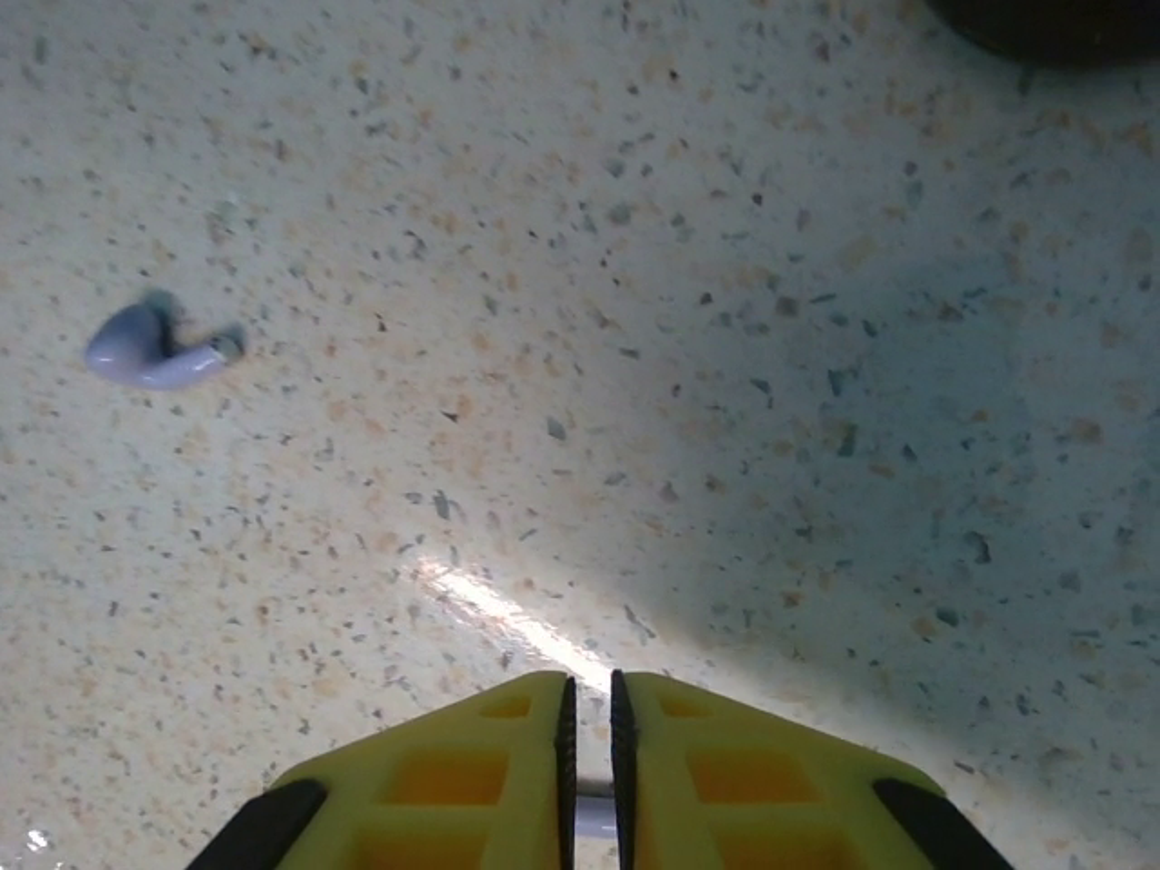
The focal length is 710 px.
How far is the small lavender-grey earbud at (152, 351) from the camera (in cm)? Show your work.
Actual size ~ 2.5 cm
Endpoints: (98, 330), (210, 375)
Apparent size = sqrt((210 - 98)**2 + (375 - 330)**2) = 121 px
Distance = focal length * actual size / apparent size = 710 * 2.5 / 121 = 14.7 cm
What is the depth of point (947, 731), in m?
0.099
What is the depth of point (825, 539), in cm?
10.3
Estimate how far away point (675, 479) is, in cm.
11.0
